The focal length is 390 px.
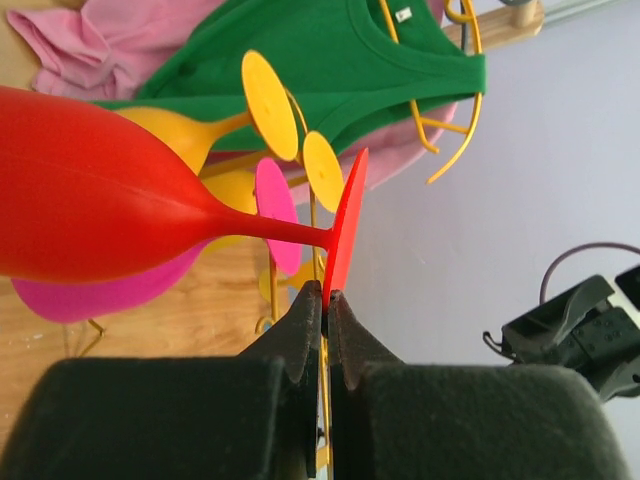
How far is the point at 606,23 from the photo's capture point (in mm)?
771

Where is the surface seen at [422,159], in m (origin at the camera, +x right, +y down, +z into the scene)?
(0.223, -0.194, 0.901)

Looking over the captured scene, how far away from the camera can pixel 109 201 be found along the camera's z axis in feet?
0.444

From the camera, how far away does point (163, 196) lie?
143 mm

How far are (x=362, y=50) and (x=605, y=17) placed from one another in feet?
2.106

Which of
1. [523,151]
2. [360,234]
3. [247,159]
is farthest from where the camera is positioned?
[360,234]

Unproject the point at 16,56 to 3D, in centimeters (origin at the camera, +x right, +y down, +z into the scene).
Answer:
(-35.6, -21.5, 44.4)

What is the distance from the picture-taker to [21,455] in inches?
1.15

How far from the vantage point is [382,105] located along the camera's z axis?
43.6 centimetres

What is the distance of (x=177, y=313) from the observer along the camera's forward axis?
0.610m

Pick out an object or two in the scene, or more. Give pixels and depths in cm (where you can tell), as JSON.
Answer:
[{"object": "green garment", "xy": [400, 60], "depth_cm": 44.4}, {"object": "red plastic wine glass", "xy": [100, 200]}, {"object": "pink garment", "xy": [60, 30], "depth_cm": 47.1}]

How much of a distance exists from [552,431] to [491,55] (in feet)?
3.245

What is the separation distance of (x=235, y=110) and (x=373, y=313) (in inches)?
24.47

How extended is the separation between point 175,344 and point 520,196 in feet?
2.366

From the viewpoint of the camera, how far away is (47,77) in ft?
1.525

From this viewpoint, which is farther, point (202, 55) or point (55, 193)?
point (202, 55)

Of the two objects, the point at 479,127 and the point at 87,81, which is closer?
the point at 87,81

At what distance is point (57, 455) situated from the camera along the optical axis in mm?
29
